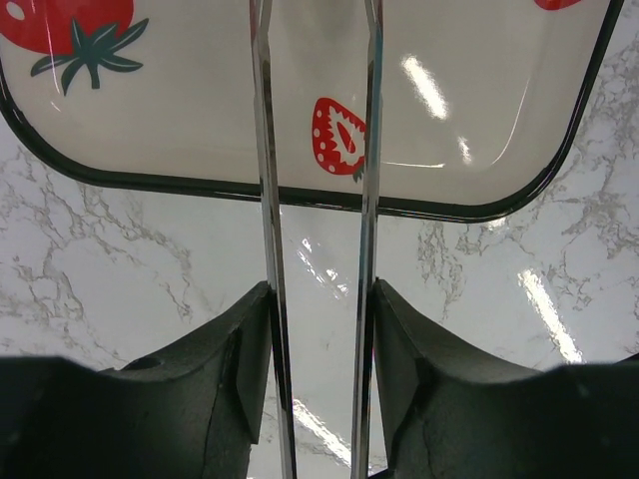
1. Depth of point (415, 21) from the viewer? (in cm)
17.4 centimetres.
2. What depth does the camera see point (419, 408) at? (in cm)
6.9 centimetres.
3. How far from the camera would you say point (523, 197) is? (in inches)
7.6 inches.
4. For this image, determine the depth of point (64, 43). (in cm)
17.6 centimetres.
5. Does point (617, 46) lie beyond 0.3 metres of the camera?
No.
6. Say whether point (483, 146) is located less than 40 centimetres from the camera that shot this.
Yes.
